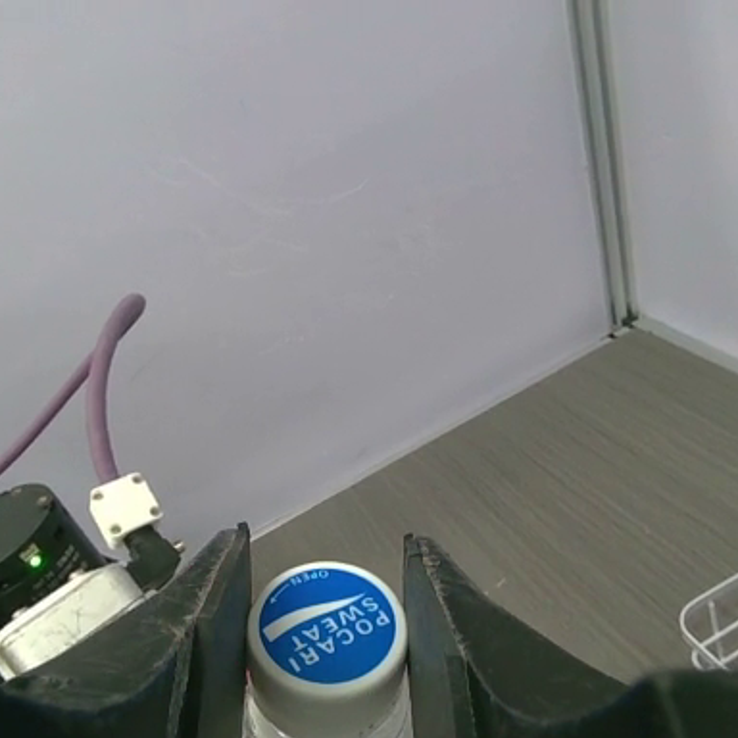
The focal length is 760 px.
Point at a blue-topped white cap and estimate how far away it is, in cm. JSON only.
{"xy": [327, 625], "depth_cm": 13.0}
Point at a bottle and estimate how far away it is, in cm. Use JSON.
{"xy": [352, 735], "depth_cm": 13.3}
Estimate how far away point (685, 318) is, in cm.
92.0
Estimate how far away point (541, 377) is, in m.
0.953
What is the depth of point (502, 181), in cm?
86.6
